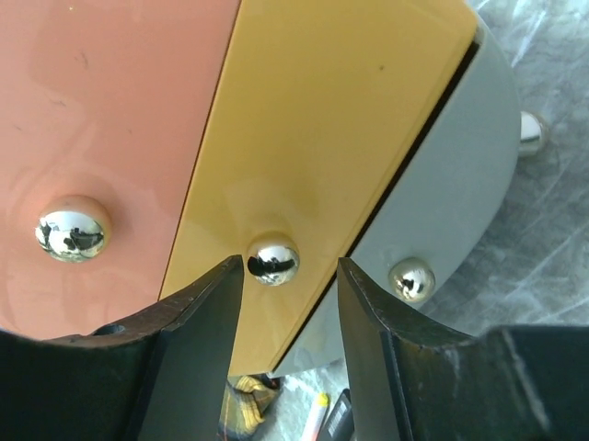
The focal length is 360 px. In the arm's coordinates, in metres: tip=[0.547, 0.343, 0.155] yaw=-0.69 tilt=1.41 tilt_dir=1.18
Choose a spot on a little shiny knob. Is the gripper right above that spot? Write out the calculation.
Little shiny knob: pixel (273, 260)
Where the gripper would land: (288, 263)
Gap right in the image ~ -0.002 m
Gap up in the image ~ 0.001 m
Image right, in the arm's axes = (cos(yaw), sin(yaw)) = (cos(-0.69), sin(-0.69)) = (0.771, -0.637)
Image up, in the arm's axes = (-sin(yaw), cos(yaw)) = (0.637, 0.771)
Move = gap right * image right + gap up * image up = -0.002 * (0.771, -0.637) + 0.001 * (0.637, 0.771) = (-0.001, 0.002) m
Target = tip + move = (0.547, 0.343) + (-0.001, 0.002) = (0.546, 0.345) m
Distance to move = sqrt((-0.001)**2 + 0.002**2) = 0.002 m
Lined up (within 0.02 m)? 0.002 < 0.02, so yes
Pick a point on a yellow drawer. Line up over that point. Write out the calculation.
Yellow drawer: pixel (313, 137)
Where the gripper would land: (288, 263)
Gap right in the image ~ 0.036 m
Gap up in the image ~ 0.038 m
Image right, in the arm's axes = (cos(yaw), sin(yaw)) = (cos(-0.69), sin(-0.69)) = (0.771, -0.637)
Image up, in the arm's axes = (-sin(yaw), cos(yaw)) = (0.637, 0.771)
Move = gap right * image right + gap up * image up = 0.036 * (0.771, -0.637) + 0.038 * (0.637, 0.771) = (0.052, 0.006) m
Target = tip + move = (0.547, 0.343) + (0.052, 0.006) = (0.599, 0.349) m
Distance to move = sqrt(0.052**2 + 0.006**2) = 0.052 m
Lined up already (within 0.02 m)? 0.052 >= 0.02, so no
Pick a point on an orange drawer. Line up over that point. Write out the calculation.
Orange drawer: pixel (102, 110)
Where the gripper would land: (288, 263)
Gap right in the image ~ 0.025 m (measured parallel to the ground, though from here the point appears left of the landing spot)
Gap up in the image ~ 0.032 m
Image right, in the arm's axes = (cos(yaw), sin(yaw)) = (cos(-0.69), sin(-0.69)) = (0.771, -0.637)
Image up, in the arm's axes = (-sin(yaw), cos(yaw)) = (0.637, 0.771)
Move = gap right * image right + gap up * image up = 0.025 * (0.771, -0.637) + 0.032 * (0.637, 0.771) = (0.040, 0.009) m
Target = tip + move = (0.547, 0.343) + (0.040, 0.009) = (0.587, 0.352) m
Distance to move = sqrt(0.040**2 + 0.009**2) = 0.041 m
Lined up already (within 0.02 m)? 0.041 >= 0.02, so no
